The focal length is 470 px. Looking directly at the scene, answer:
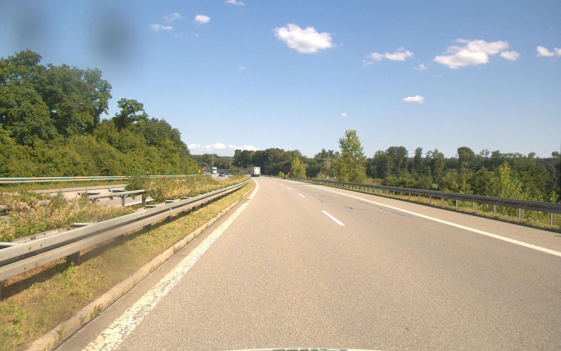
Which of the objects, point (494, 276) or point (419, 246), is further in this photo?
point (419, 246)

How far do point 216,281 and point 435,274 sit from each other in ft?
11.0

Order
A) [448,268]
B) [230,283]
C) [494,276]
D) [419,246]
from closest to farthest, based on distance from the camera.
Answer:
[230,283], [494,276], [448,268], [419,246]

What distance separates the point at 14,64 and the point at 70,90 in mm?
10009

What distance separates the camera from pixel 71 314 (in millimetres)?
4762

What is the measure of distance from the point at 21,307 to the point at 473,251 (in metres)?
8.03

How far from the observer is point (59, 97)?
73071mm

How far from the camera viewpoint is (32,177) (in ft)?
120

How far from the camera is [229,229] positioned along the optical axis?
42.0 feet

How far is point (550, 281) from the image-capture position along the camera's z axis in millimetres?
6891

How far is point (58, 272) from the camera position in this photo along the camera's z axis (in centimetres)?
611

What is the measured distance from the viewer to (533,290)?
6.32m

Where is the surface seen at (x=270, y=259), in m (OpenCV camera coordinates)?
(-0.26, 1.47, 8.42)

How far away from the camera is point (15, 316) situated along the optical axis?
4.38 metres

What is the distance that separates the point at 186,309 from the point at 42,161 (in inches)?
1533

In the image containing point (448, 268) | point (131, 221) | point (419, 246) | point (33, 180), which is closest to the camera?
point (448, 268)

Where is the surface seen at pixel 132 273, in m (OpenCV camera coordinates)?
(-2.19, 1.38, 6.77)

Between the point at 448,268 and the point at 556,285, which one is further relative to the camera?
the point at 448,268

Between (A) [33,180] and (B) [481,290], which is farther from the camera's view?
(A) [33,180]

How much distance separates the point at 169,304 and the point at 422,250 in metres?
5.81

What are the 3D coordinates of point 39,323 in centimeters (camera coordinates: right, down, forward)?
(-223, 130, 428)

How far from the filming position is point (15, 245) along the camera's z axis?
185 inches

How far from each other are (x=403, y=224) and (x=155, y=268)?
30.3 feet
